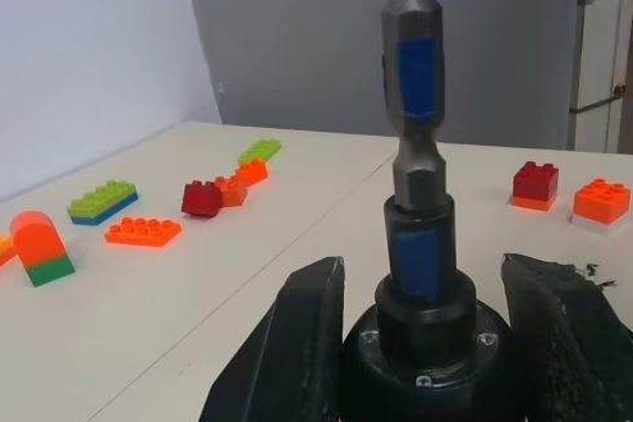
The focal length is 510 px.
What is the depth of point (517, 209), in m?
0.42
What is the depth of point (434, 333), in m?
0.07
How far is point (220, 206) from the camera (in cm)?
46.7
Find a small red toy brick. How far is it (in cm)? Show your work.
Location: (201, 196)
Endpoints: (184, 197), (222, 200)
Size in the image = √((222 − 184)² + (200 − 197)²) = 38 px
True size ≈ 3.4 cm
Depth = focal length × true size / size in the image = 510 × 3.4 / 38 = 45.6 cm
